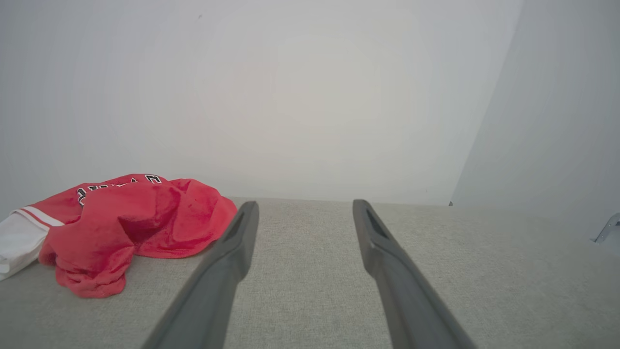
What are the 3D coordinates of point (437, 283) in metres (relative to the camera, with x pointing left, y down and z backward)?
(-0.156, 0.140, -0.286)

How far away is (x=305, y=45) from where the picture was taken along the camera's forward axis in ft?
1.75

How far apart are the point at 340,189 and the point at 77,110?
0.67m

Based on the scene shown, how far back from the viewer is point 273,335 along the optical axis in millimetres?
223

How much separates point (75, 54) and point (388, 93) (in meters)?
0.70

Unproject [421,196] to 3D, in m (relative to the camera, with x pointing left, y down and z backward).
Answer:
(-0.361, 0.090, -0.763)

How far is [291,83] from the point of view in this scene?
0.56 m

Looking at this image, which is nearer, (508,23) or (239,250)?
(239,250)

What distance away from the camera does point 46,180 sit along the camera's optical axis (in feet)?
1.84

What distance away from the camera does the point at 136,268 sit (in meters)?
0.28

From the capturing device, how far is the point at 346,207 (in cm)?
43.3

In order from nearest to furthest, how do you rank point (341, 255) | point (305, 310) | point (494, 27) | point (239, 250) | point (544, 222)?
1. point (239, 250)
2. point (305, 310)
3. point (341, 255)
4. point (544, 222)
5. point (494, 27)

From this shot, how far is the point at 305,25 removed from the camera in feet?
1.69

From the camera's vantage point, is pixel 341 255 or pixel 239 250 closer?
pixel 239 250

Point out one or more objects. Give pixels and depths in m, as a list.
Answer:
- garment (130, 223): 0.265 m

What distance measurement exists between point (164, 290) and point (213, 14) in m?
0.50

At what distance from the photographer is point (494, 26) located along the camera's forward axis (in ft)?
1.89

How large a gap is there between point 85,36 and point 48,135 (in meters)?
0.25
